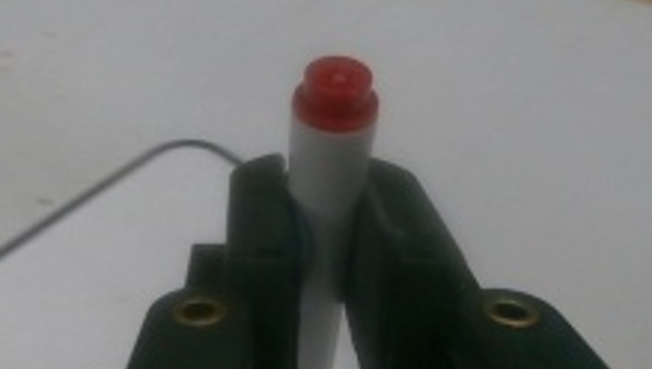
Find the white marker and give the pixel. 331,156
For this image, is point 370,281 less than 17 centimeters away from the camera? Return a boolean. True
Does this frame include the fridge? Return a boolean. False
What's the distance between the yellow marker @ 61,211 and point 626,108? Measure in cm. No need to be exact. Yellow marker not found.
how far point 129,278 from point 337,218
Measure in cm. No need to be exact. 13 centimeters.
